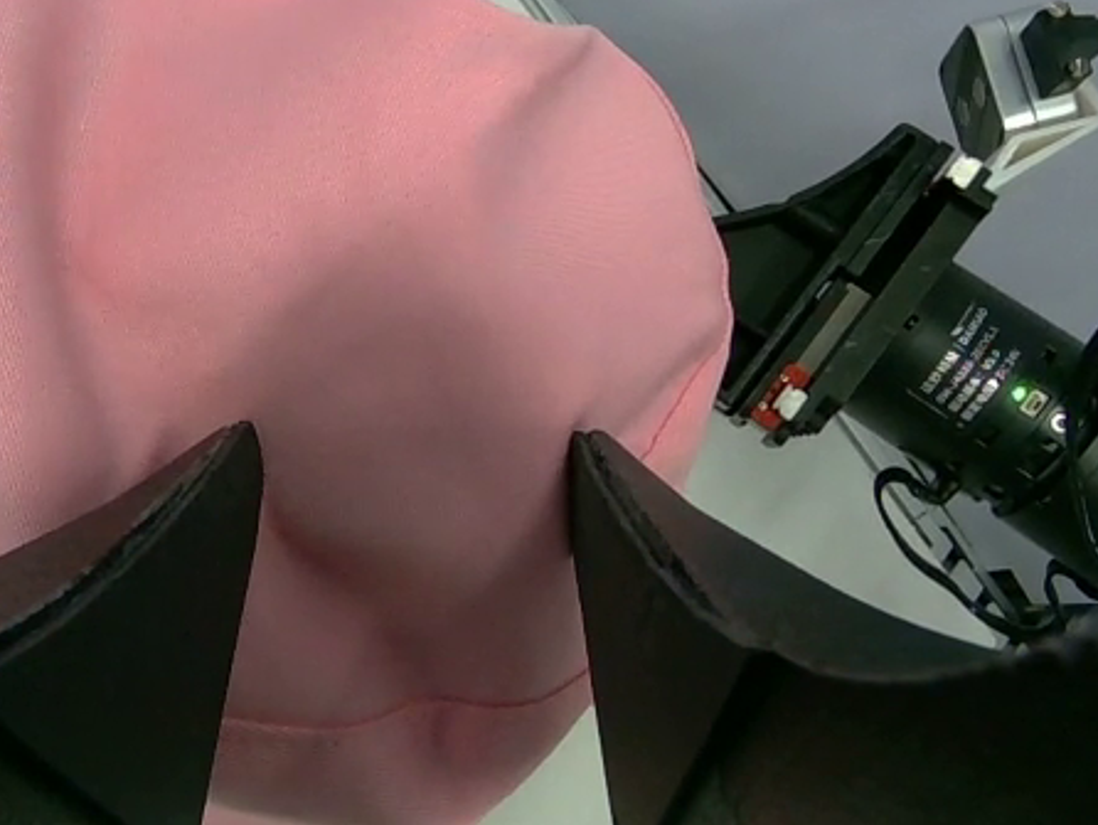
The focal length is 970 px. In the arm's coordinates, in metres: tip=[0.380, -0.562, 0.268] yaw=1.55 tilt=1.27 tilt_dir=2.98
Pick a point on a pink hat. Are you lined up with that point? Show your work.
Pink hat: pixel (195, 151)
Going straight down, the gripper lands at: (417, 445)
Offset right in the picture ≈ -0.039 m
Offset up in the picture ≈ 0.039 m
Picture right, in the arm's axes = (cos(yaw), sin(yaw)) = (cos(1.55), sin(1.55)) = (0.021, 1.000)
Picture up, in the arm's axes = (-sin(yaw), cos(yaw)) = (-1.000, 0.021)
Move = offset right * picture right + offset up * picture up = -0.039 * (0.021, 1.000) + 0.039 * (-1.000, 0.021) = (-0.040, -0.038) m
New position = tip + move = (0.380, -0.562) + (-0.040, -0.038) = (0.340, -0.600) m
Distance to move = sqrt((-0.040)^2 + (-0.038)^2) = 0.055 m
Lined up (within 0.02 m)? 0.055 >= 0.02, so no
